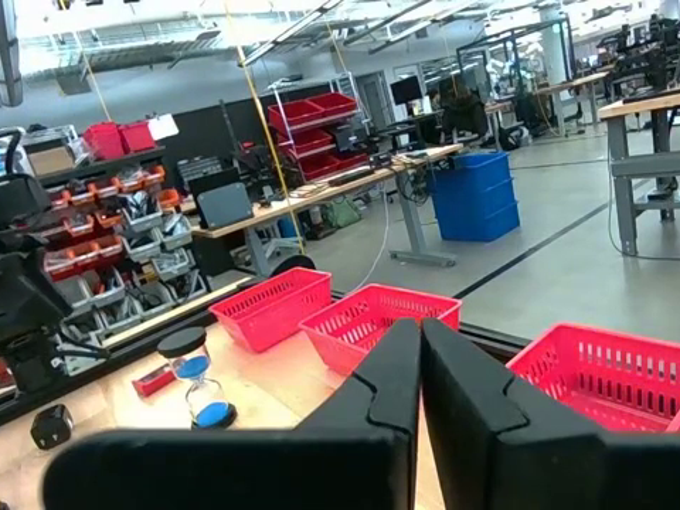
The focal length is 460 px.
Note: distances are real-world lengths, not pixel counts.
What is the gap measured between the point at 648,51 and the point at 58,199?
2.562 meters

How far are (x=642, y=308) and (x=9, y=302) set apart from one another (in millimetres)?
2075

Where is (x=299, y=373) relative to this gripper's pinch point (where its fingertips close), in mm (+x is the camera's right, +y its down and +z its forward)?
(-63, 114, 412)

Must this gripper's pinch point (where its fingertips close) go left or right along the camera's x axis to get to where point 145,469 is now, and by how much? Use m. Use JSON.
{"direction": "left", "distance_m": 0.034}

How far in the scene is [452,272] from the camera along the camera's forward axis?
276.2 cm

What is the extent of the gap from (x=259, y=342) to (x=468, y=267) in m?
2.362

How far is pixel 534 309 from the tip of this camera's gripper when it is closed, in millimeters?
2166

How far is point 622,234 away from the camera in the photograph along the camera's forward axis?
229.8cm

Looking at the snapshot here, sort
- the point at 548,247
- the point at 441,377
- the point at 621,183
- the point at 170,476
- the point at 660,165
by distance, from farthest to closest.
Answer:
the point at 548,247 → the point at 621,183 → the point at 660,165 → the point at 441,377 → the point at 170,476

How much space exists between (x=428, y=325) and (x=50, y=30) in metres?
4.861

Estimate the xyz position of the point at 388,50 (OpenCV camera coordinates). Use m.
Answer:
(0.526, -2.156, 4.810)

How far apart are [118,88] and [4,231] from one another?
450.5 cm

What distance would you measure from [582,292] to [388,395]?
2.310 meters

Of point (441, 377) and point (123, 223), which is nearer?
point (441, 377)

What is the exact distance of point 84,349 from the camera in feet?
2.319

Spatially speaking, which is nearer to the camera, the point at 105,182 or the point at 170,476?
the point at 170,476

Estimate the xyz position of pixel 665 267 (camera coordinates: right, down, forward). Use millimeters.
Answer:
(1550, 57, 2057)

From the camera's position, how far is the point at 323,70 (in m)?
4.779

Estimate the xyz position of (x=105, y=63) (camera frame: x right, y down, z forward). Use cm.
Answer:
(-209.3, -172.4, 427.3)

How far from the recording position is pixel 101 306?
2144 mm

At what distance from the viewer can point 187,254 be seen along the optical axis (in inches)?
88.51

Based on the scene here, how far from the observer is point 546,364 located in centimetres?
33.4

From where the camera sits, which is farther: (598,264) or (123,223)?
(598,264)

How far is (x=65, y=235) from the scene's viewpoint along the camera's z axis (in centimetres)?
214.5

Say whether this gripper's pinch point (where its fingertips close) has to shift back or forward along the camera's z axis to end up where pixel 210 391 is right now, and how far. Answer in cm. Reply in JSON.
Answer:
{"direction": "forward", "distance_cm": 36.2}

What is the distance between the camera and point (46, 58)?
4.138m

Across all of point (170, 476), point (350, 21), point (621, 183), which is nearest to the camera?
point (170, 476)
